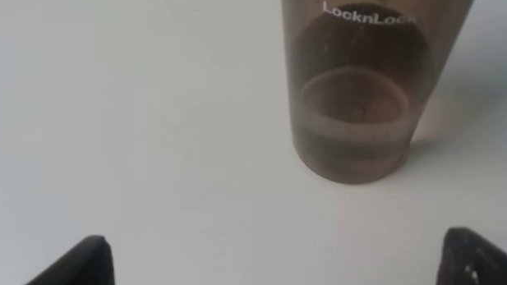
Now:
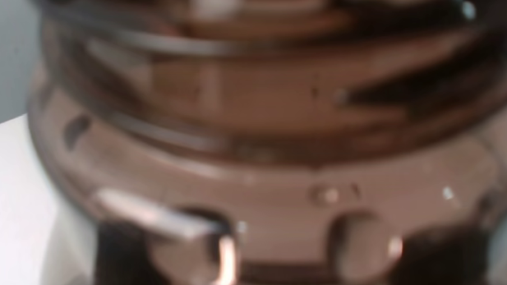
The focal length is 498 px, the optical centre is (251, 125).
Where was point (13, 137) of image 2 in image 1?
out of view
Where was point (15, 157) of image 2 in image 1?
out of view
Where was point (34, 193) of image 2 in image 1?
out of view
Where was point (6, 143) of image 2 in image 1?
out of view
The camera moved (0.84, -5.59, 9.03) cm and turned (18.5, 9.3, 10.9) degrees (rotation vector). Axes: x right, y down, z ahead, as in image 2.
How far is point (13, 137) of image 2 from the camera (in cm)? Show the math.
In image 1: out of view, so can't triangulate
Depth ≈ 33.2 cm
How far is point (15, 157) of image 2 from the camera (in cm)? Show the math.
In image 1: out of view, so can't triangulate
Depth ≈ 31.9 cm
